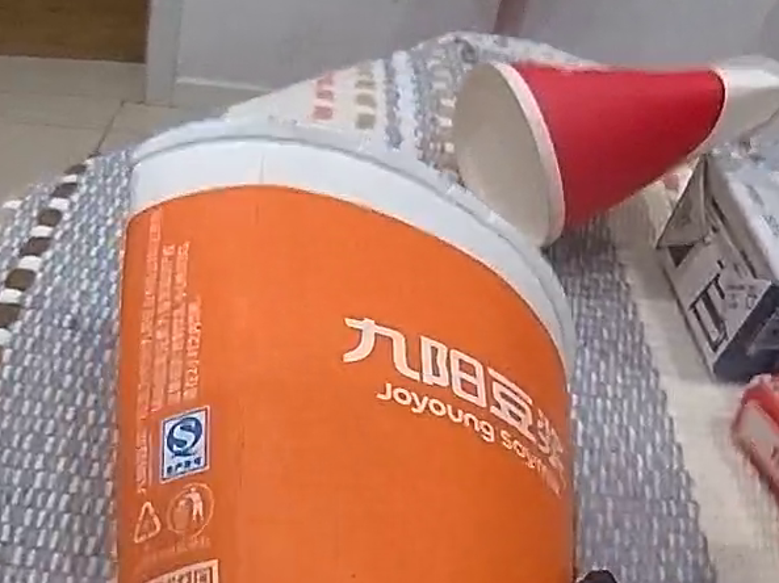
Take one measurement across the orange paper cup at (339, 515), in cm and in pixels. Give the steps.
Actual size ≈ 6.6 cm
Opposite edges: (118, 515), (572, 515)
Size in pixels = 572 − 118 = 454 px
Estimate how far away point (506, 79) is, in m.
0.197
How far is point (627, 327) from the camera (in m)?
0.222
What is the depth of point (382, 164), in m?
0.125
